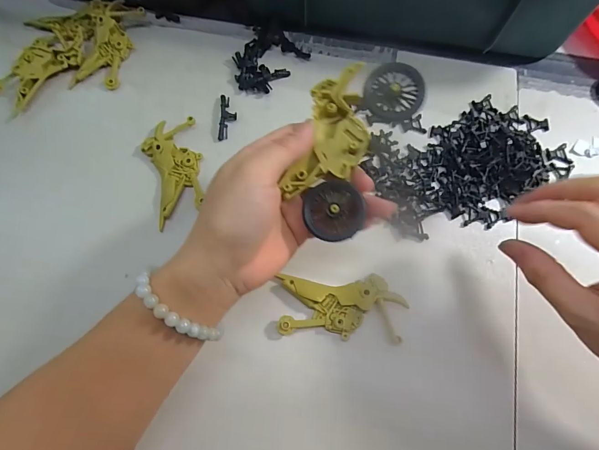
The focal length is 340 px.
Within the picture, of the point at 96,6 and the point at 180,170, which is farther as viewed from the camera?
the point at 96,6

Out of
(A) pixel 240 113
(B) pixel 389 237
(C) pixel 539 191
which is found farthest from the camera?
(A) pixel 240 113

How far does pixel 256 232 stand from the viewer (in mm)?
186

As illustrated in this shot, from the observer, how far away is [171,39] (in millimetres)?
359

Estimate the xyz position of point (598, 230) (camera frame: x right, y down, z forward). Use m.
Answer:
(0.150, 0.003, 0.170)

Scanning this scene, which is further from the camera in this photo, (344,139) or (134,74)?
(134,74)

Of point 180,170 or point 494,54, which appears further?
point 494,54

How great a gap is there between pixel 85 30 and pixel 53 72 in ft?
0.18

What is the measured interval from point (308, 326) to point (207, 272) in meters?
0.11

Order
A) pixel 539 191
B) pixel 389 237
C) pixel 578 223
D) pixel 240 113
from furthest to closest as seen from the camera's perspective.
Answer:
pixel 240 113 > pixel 389 237 > pixel 539 191 > pixel 578 223

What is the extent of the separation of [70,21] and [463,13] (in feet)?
1.35

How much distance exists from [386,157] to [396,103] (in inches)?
3.94

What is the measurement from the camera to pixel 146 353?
0.19 metres

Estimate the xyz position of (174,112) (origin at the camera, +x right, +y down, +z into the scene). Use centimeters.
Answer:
(-12.1, -10.9, 32.8)

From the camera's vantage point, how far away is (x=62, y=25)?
1.153 feet

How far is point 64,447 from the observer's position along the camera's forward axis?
0.19 metres

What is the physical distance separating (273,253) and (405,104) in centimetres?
12.4

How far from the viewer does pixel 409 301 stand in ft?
0.88

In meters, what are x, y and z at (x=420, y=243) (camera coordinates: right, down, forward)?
(0.101, 0.016, 0.282)

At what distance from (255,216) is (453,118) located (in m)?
0.24

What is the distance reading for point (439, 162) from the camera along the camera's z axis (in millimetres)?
306

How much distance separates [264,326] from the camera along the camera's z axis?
0.27 meters

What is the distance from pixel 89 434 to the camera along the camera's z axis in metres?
0.19
